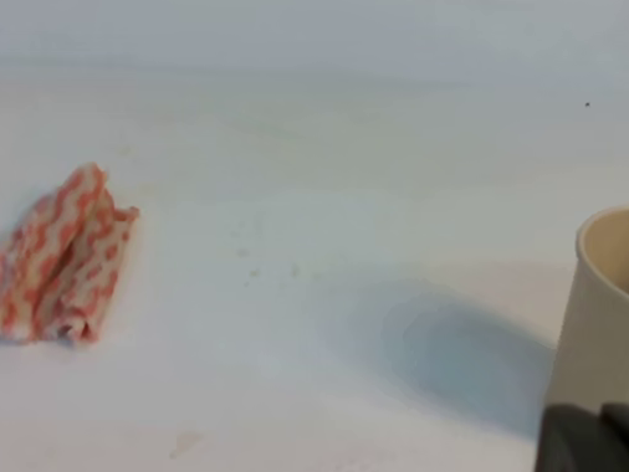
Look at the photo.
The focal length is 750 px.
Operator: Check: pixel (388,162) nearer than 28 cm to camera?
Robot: No.
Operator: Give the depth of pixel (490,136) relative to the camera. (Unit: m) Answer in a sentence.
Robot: Seen from the camera, pixel (490,136) lies at a depth of 0.538 m.
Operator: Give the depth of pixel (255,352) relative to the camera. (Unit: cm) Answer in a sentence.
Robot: The distance between the lens and pixel (255,352) is 34.8 cm.
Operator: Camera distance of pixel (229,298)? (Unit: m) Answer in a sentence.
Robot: Along the camera's viewing axis, pixel (229,298) is 0.375 m out.
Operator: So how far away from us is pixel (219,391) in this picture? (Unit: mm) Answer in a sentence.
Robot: The camera is separated from pixel (219,391) by 326 mm.
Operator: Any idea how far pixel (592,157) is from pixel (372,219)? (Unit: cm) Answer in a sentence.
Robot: The vector from pixel (592,157) to pixel (372,219) has a length of 18.1 cm.
